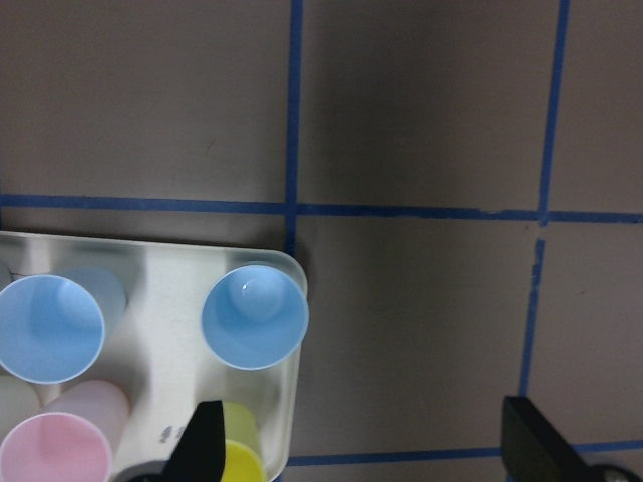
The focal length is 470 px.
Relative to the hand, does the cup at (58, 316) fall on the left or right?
left
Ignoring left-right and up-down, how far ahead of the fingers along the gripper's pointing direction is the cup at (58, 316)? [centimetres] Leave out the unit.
22.2
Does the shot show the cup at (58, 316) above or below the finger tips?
above
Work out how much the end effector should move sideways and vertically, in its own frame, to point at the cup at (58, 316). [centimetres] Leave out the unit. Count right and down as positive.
(-23.5, 3.0)
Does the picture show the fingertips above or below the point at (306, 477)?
above
